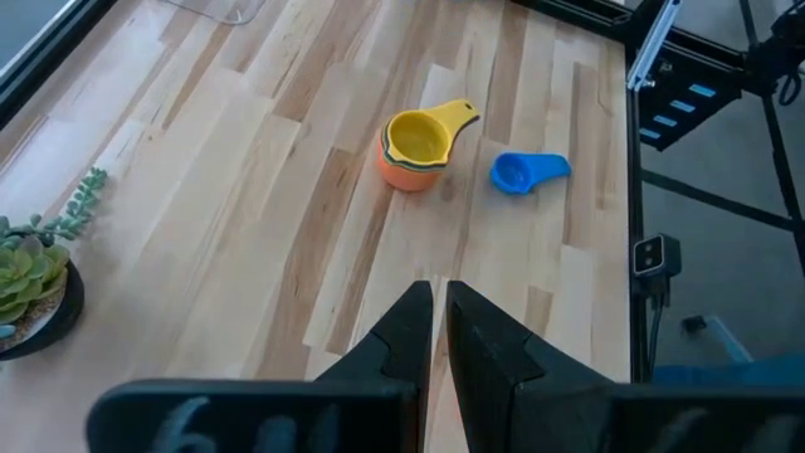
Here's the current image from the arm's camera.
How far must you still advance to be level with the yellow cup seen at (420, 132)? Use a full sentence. Projected onto the approach axis, the distance from the fingertips to the yellow cup seen at (420, 132) comes to 39.0 centimeters.
